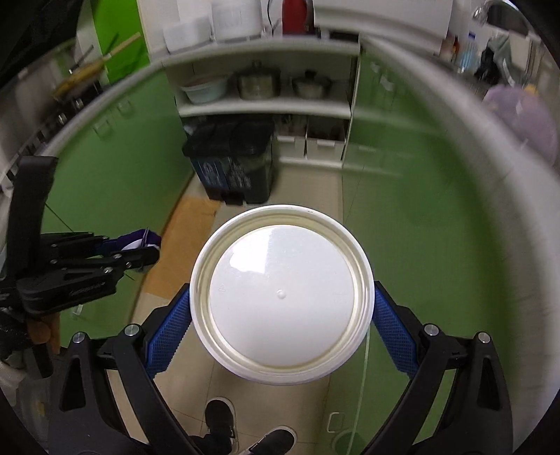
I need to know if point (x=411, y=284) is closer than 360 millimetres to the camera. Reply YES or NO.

YES

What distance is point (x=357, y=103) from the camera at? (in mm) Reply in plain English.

The z-distance from the camera to point (x=357, y=103) is 756 millimetres.

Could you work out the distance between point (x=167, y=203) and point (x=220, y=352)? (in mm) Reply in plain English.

The Euclidean distance from point (x=167, y=203) to point (x=220, y=352) measures 1164 millimetres.

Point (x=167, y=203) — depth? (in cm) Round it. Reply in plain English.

The depth of point (x=167, y=203) is 107 centimetres.

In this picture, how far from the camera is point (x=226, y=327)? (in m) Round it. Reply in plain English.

In this image, the depth of point (x=226, y=327) is roughly 0.10 metres.

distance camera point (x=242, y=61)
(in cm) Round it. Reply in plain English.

Point (x=242, y=61) appears at a camera distance of 96 centimetres.

